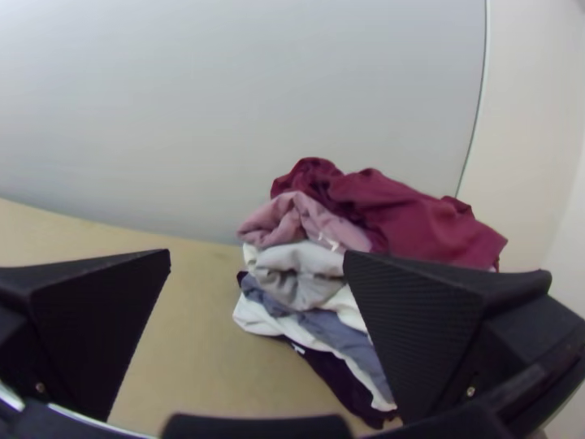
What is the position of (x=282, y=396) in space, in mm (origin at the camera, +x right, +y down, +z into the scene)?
(-5, 213, 286)

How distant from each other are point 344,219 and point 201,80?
1.258 feet

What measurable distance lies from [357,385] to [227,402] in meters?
0.14

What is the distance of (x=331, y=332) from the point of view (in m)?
0.27

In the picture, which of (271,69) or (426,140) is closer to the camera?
(271,69)

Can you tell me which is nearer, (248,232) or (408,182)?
(248,232)

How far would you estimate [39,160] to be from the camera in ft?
1.43

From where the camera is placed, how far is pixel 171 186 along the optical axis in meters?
0.53

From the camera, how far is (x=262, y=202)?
1.920 feet

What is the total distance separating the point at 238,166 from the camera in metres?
0.54

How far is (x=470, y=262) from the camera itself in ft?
0.66

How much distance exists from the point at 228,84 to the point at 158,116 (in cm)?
15.1

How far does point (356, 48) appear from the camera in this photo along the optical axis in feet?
1.57

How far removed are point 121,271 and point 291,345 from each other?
1.091 ft

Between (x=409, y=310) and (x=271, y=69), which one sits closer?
(x=409, y=310)

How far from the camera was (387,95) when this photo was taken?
0.53m

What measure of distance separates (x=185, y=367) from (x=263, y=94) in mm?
472

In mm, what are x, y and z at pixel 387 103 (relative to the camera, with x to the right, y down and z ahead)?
(211, -242, 542)

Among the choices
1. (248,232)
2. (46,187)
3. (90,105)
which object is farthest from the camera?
(46,187)

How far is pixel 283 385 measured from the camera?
30.1cm

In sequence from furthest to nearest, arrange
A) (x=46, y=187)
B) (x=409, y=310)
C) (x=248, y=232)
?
(x=46, y=187), (x=248, y=232), (x=409, y=310)

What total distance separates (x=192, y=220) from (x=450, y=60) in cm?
72.1

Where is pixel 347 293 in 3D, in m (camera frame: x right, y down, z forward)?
(0.056, 0.074, 0.271)
